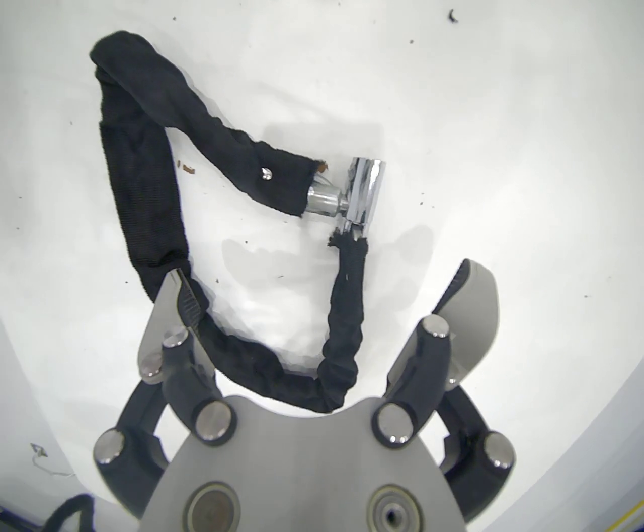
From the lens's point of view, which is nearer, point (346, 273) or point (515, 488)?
point (346, 273)

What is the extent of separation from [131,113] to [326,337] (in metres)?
0.18

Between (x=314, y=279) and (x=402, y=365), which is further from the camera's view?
(x=314, y=279)

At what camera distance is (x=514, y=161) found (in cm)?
12.9

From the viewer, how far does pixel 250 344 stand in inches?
7.52

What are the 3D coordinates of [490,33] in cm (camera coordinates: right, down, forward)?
(9.5, -11.5, 10.8)

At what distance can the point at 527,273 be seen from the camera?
15.3 cm

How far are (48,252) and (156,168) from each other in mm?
134

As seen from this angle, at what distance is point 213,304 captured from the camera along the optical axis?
184mm

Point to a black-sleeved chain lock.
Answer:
(141, 201)

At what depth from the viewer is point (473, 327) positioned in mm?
81

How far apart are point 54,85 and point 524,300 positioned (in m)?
0.34

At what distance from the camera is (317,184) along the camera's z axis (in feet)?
0.44

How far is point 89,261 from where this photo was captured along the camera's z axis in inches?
7.10

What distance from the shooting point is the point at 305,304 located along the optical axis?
177mm

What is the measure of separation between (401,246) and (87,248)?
0.23 m

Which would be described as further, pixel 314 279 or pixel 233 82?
pixel 314 279

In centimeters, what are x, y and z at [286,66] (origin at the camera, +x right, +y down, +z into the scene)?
(-1.1, -10.2, 12.3)
